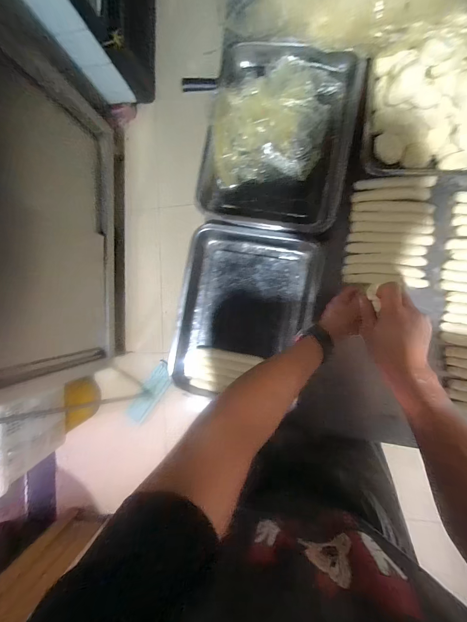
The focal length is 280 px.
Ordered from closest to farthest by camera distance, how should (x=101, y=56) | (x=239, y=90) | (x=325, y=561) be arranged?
(x=325, y=561) < (x=239, y=90) < (x=101, y=56)

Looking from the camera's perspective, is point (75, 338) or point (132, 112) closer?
point (75, 338)

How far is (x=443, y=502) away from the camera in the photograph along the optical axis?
35.1cm

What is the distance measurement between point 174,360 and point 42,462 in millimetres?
1776

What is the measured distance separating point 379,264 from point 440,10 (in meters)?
0.429

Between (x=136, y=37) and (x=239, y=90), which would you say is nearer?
(x=239, y=90)

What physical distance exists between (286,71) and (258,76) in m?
0.061

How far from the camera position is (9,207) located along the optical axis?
94.1 centimetres

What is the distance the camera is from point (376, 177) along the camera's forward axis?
0.569 meters

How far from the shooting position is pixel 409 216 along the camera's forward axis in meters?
0.547

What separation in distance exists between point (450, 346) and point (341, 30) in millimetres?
632

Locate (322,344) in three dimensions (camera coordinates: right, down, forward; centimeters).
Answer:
(14.8, 5.5, 45.9)

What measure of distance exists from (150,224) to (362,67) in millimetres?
1155

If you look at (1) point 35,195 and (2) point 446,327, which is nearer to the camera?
(2) point 446,327

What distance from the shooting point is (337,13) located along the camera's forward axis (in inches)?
19.52

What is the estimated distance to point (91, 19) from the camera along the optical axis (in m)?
1.004

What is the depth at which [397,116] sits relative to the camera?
1.733 ft

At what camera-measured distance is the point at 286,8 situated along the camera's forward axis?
1.746ft

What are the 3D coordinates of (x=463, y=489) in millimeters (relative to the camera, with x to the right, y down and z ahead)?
(278, 217, 334)

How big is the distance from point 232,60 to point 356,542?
0.852 m

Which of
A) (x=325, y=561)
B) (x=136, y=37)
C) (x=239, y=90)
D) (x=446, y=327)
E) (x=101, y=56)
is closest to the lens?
(x=325, y=561)

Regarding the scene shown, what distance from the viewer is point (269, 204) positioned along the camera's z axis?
61.3 cm

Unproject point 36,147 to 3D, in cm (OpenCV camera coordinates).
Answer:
(-73.4, -61.1, 102.9)
